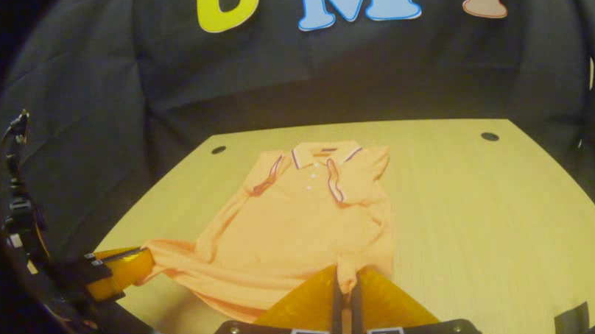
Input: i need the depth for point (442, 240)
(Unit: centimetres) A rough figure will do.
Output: 28 cm
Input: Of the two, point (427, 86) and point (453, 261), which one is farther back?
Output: point (427, 86)
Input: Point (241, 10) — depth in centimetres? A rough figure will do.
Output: 59 cm
